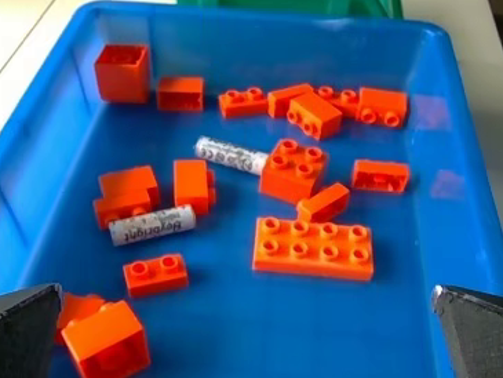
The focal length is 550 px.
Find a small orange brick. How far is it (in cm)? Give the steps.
Location: (320, 207)
Endpoints: (298, 218), (348, 193)
Span in pixels = √((348 - 298)² + (218 - 193)²) = 56 px
Real span ≈ 3.0 cm
Distance = focal length × real span / span in pixels = 550 × 3.0 / 56 = 29.5 cm
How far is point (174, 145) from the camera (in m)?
0.33
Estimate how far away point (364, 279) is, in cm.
26.3
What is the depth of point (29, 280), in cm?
26.3
